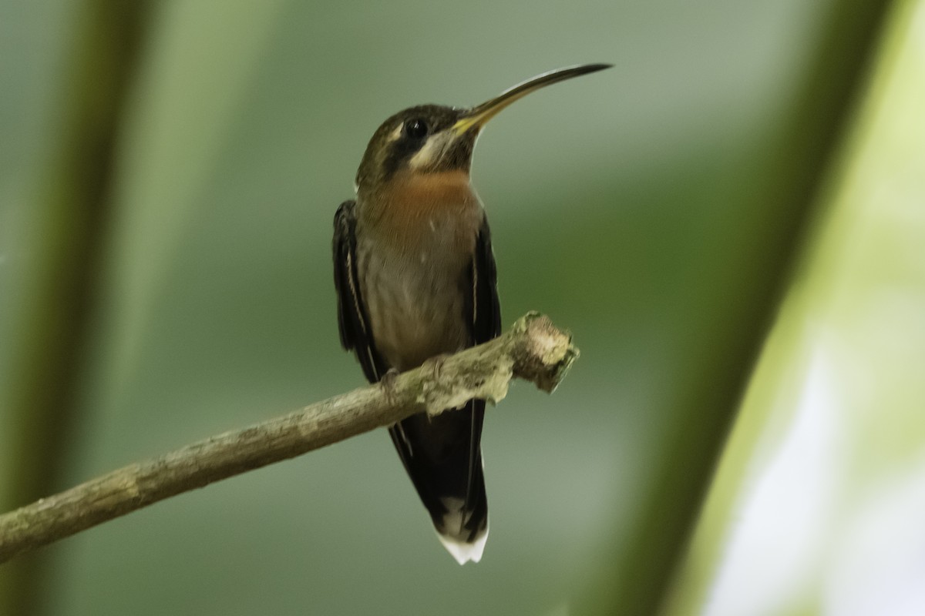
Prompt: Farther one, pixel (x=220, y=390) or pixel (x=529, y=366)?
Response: Pixel (x=220, y=390).

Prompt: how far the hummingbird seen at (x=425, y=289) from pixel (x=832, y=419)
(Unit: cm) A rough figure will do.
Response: Around 8 cm.

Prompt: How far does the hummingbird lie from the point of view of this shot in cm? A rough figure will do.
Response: Around 17 cm.

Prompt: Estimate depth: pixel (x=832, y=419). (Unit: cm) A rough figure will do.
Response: Around 17 cm.

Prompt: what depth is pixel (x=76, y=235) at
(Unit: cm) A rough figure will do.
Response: Around 18 cm.

